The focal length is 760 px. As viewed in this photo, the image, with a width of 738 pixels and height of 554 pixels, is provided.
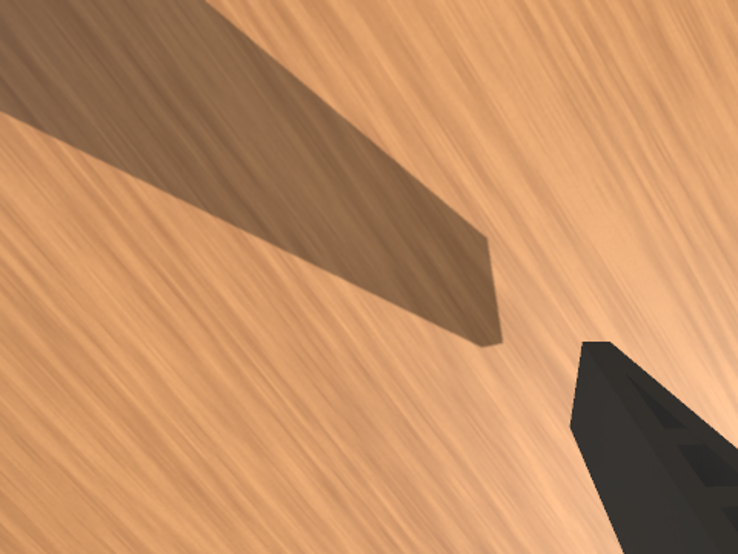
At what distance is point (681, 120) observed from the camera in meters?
0.135

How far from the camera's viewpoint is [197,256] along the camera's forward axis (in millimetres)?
127

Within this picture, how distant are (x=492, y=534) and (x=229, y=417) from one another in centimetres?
5.7

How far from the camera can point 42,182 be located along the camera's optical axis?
11.9 cm

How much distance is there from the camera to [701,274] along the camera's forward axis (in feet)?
0.471

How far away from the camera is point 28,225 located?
4.75 inches

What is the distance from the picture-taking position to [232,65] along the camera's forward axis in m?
0.120

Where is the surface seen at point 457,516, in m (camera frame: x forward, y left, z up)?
(0.148, -0.017, -0.046)

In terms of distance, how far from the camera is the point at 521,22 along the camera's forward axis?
0.414 feet

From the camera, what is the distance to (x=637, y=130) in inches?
5.29

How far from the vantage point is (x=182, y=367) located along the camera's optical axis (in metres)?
0.131

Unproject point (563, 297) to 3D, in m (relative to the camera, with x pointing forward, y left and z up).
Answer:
(0.140, -0.035, -0.004)

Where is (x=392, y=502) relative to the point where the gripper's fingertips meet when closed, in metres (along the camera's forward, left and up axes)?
(0.018, -0.020, -0.024)

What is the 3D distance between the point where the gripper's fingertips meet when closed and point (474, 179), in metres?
0.050

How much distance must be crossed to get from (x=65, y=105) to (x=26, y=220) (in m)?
0.020

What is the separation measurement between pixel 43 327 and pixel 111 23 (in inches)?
1.98

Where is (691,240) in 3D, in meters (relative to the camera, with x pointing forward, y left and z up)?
(0.141, -0.059, 0.007)

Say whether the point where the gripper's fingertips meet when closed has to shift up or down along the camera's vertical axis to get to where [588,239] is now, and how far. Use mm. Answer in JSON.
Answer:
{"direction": "up", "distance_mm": 26}

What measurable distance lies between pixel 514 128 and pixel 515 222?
1.6 centimetres

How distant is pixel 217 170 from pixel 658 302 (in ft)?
0.276

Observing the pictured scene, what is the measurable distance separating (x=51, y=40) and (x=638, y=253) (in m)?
0.106
